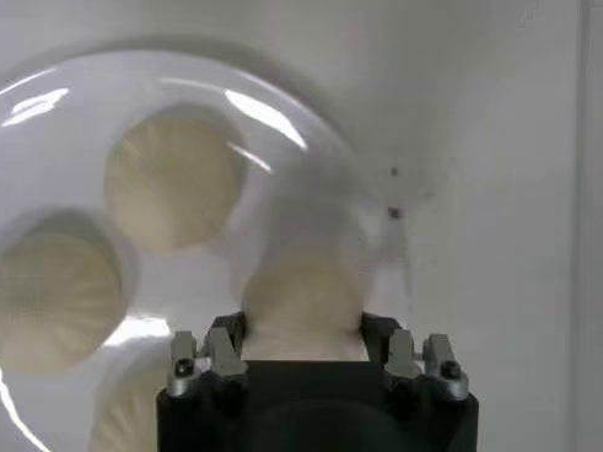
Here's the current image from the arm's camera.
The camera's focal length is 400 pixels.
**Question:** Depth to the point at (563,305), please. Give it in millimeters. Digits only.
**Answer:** 335

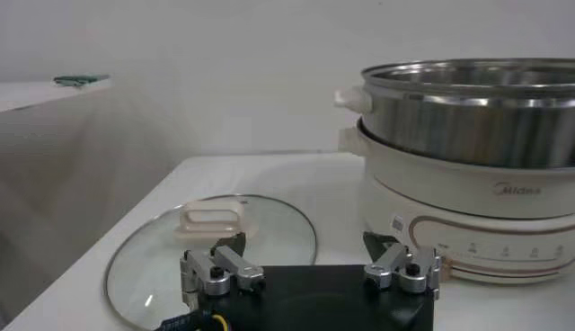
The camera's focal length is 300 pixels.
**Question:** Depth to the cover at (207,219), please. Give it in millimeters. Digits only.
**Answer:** 406

